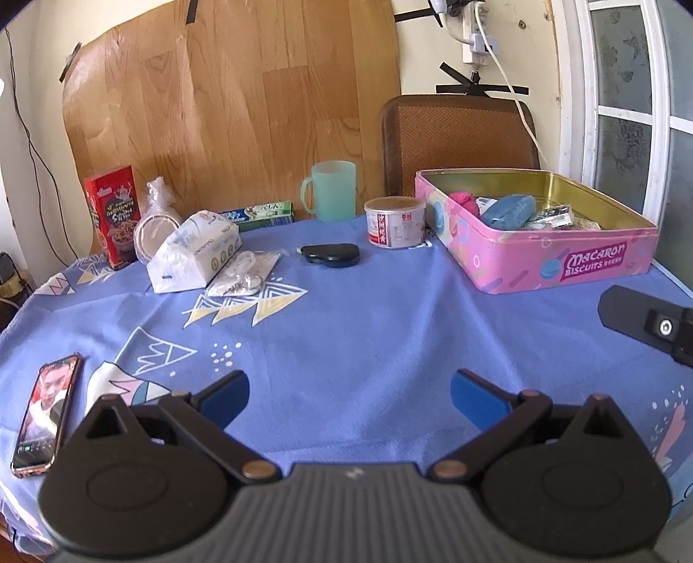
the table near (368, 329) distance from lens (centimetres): 28.7
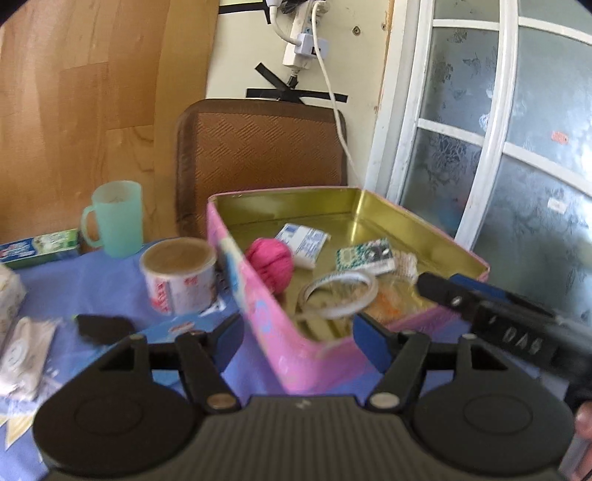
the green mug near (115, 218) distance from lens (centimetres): 32.5
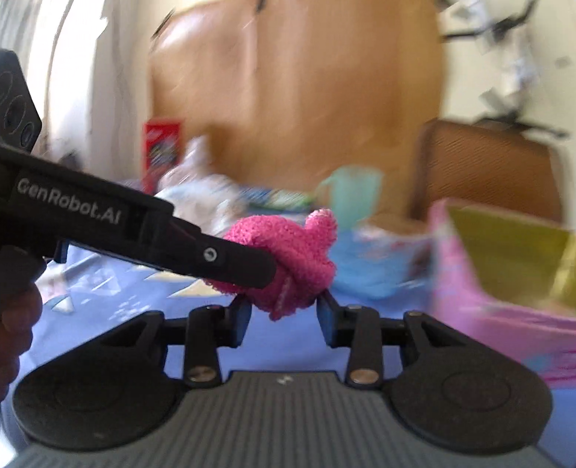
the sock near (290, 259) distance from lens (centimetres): 11.9
